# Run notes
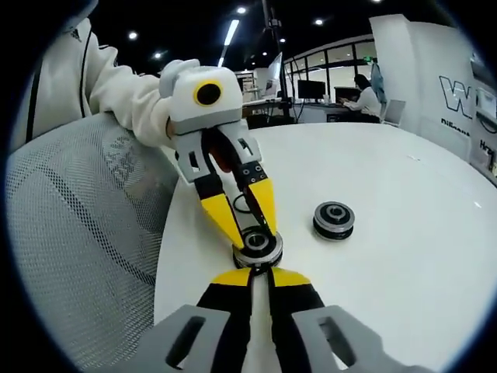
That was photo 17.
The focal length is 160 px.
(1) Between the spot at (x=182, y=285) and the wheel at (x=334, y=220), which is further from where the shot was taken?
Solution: The wheel at (x=334, y=220).
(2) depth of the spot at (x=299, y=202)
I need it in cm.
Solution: 19.6cm.
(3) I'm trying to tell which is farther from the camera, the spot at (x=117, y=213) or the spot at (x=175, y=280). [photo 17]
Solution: The spot at (x=117, y=213).
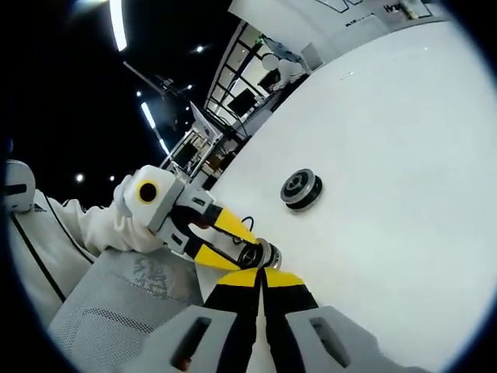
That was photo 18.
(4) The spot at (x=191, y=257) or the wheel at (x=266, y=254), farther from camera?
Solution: The spot at (x=191, y=257).
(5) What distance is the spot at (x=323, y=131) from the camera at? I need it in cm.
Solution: 22.5cm.
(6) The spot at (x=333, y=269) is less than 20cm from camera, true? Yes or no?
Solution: Yes.
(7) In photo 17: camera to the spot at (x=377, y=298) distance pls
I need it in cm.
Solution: 7.9cm.
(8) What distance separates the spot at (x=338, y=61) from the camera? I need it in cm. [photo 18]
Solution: 57.6cm.
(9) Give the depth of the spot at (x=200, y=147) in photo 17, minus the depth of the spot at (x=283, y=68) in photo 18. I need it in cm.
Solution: -153.2cm.
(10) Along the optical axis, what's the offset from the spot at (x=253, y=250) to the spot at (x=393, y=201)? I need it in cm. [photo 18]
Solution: -5.8cm.
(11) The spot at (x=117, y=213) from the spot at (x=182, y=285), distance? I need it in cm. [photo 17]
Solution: 11.6cm.
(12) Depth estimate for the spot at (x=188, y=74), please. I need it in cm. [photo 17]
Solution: 11.4cm.
